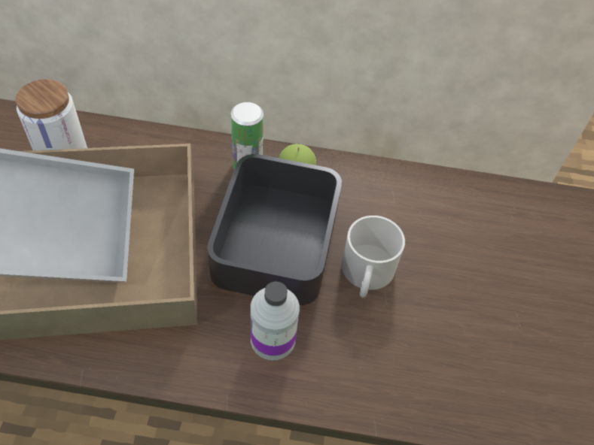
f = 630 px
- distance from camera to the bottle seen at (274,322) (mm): 830
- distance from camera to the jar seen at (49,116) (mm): 978
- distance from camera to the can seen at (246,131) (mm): 1020
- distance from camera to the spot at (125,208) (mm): 956
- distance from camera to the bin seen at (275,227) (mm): 1050
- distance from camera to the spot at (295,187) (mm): 1086
